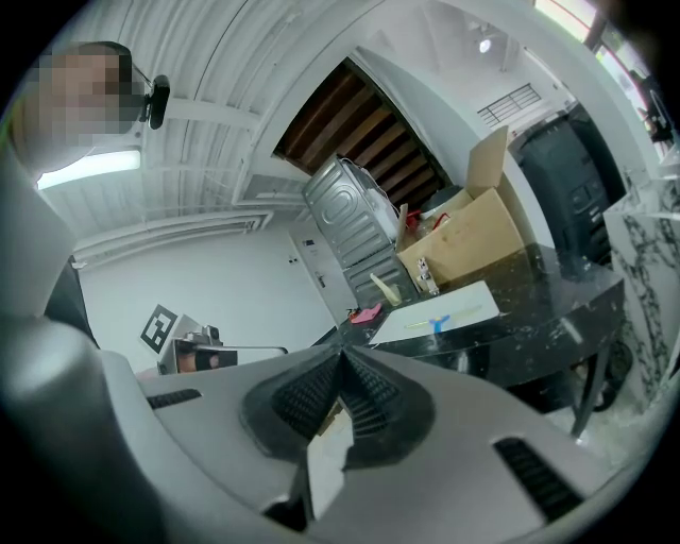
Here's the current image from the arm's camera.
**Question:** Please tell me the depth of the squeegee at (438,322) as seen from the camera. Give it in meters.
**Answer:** around 0.575 meters

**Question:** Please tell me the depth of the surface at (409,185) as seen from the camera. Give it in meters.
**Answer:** around 2.121 meters

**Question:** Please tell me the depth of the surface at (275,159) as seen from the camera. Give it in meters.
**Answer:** around 1.556 meters

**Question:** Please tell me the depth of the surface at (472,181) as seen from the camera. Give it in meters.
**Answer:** around 0.712 meters

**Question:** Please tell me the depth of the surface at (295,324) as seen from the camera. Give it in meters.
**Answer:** around 2.326 meters

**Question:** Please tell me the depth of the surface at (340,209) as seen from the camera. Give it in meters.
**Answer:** around 1.183 meters

